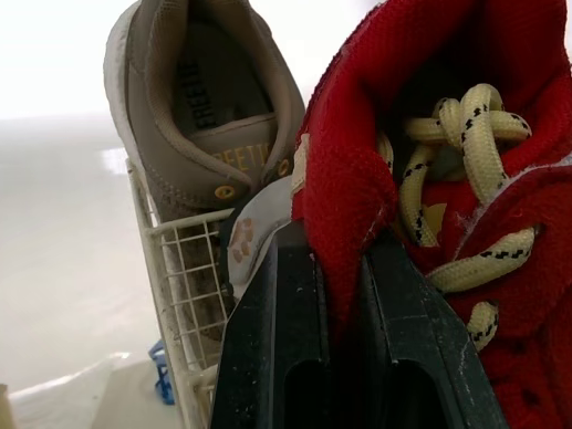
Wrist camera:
How far is pixel (225,118) from me, looking through this camera? Round it. Answer: The estimated depth of pixel (225,118) from the camera is 21 cm.
Estimate depth: pixel (364,226). Round it. Answer: The range from the camera to pixel (364,226) is 7 cm.
what depth is pixel (550,101) at
Round it. Answer: In camera coordinates, pixel (550,101) has a depth of 9 cm.
Not the pixel distance, the real one: how far is pixel (387,223) from pixel (225,118)? Round it. Answer: From pixel (387,223) to pixel (225,118) it is 15 cm.
Tell me the distance from the viewpoint to pixel (569,83). Round it. Answer: The camera's distance to pixel (569,83) comes out to 9 cm.
Range to pixel (248,13)? Round it. Answer: The distance between the lens and pixel (248,13) is 20 cm.
